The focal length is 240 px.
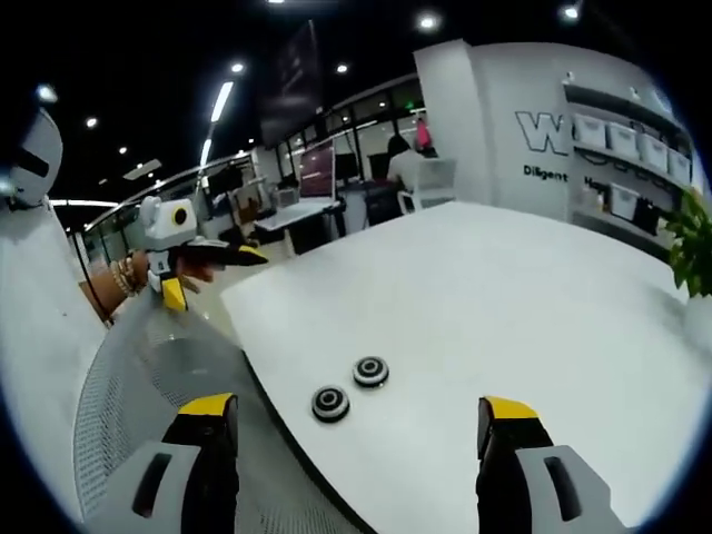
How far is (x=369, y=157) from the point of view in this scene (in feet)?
10.983

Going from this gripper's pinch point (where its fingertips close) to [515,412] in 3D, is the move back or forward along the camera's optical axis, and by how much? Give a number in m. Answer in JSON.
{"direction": "back", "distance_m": 0.052}

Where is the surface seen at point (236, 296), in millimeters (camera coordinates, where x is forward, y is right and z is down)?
(534, -308, 34)

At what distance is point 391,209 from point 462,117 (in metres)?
1.334

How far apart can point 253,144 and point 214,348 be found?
539.1 centimetres

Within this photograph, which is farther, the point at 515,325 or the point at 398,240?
the point at 398,240

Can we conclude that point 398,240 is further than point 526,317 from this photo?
Yes

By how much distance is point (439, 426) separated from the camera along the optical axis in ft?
0.666

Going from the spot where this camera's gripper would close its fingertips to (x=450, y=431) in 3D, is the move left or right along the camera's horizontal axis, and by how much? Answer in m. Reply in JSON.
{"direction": "right", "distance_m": 0.090}

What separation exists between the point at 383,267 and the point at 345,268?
0.094 m

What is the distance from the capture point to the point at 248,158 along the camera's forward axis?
4.354m

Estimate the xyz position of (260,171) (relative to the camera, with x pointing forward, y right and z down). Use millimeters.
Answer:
(4505, -2187, -2479)

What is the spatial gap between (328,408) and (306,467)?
7.6 cm

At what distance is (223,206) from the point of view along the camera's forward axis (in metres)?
3.152

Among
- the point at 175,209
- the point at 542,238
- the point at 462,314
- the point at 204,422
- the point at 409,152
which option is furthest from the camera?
the point at 409,152

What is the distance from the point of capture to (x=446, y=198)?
204.9 cm

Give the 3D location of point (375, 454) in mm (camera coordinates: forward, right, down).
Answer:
(188, 16, 170)

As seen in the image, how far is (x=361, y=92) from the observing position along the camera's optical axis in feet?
9.834

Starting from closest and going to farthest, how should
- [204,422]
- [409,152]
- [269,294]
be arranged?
[204,422] < [269,294] < [409,152]

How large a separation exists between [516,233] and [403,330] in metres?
0.606

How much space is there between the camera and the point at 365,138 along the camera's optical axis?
363.5 centimetres

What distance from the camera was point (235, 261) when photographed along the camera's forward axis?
0.297 m

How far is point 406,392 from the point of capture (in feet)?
0.827

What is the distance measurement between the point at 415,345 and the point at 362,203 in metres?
2.038

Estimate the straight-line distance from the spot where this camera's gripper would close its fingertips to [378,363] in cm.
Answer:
15.5

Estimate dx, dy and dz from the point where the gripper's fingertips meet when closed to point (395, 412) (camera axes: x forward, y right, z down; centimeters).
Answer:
(10.5, 3.6, 8.1)

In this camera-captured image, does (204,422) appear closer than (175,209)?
Yes
